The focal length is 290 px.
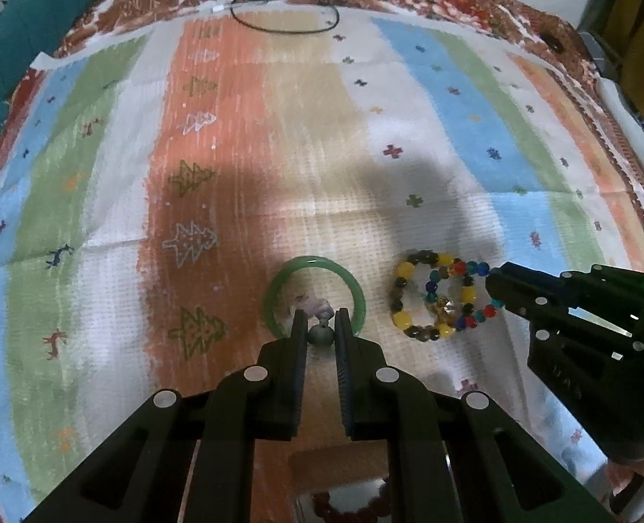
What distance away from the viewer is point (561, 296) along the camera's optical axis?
4.79 inches

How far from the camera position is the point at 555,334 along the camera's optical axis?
0.097 m

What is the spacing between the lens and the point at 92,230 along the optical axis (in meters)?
0.198

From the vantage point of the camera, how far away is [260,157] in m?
0.246

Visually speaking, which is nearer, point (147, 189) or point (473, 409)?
point (473, 409)

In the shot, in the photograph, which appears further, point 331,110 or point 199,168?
point 331,110

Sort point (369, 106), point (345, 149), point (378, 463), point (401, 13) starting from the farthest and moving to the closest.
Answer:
1. point (401, 13)
2. point (369, 106)
3. point (345, 149)
4. point (378, 463)

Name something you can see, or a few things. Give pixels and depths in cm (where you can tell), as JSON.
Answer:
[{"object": "yellow-and-dark bead bracelet", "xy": [403, 300]}, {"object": "black cable", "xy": [277, 10]}, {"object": "red bead bracelet", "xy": [348, 517]}, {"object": "multicoloured bead bracelet", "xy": [469, 289]}, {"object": "green bangle", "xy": [315, 292]}, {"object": "grey bead", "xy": [321, 336], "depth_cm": 11.3}]

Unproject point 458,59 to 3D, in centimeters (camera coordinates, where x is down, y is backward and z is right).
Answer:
(-34.7, -37.8, 23.9)

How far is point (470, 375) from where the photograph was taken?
8.01 inches

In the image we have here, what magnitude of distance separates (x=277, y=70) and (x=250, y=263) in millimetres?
243

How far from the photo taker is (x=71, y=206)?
20.3 centimetres

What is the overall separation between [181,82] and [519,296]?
38.3 centimetres

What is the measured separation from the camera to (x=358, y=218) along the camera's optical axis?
238 millimetres

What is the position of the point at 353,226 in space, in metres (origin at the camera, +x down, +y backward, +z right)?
(-0.028, -0.234, 0.025)

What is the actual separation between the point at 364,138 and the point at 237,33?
0.883ft

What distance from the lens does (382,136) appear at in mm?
274

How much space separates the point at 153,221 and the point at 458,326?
10.29 inches
